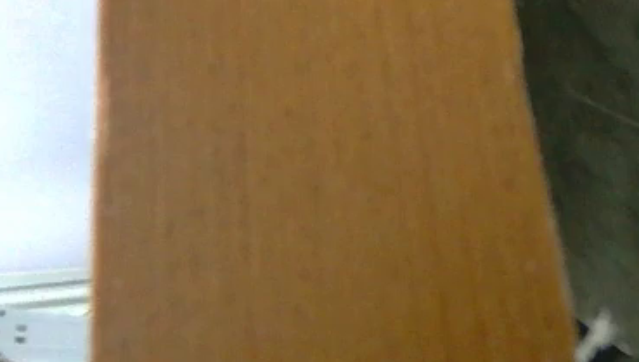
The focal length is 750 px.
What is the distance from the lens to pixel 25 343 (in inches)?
26.31

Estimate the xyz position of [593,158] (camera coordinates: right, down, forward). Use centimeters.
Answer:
(6.0, -0.5, 15.8)

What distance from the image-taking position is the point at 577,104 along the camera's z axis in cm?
16.4

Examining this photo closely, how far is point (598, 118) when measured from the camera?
0.504 feet

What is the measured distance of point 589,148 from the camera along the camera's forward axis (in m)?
0.16

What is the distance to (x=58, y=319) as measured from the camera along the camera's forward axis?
2.306ft

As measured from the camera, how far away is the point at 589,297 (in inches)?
6.65

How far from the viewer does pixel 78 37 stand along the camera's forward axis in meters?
0.75

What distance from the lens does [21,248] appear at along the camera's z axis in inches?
34.45

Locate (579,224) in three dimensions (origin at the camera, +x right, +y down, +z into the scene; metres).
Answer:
(0.061, 0.010, 0.170)

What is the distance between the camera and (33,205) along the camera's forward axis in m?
0.84

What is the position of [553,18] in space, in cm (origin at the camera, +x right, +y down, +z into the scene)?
(5.6, -3.9, 17.3)
